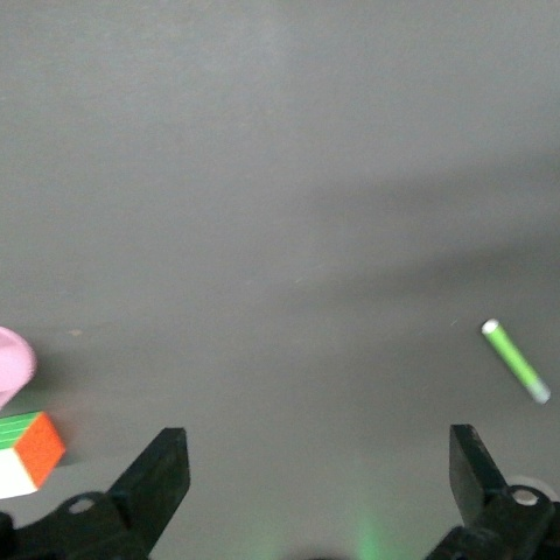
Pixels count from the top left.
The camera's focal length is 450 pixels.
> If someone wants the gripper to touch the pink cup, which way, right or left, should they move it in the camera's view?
left
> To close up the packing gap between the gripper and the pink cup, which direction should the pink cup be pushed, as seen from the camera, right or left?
right
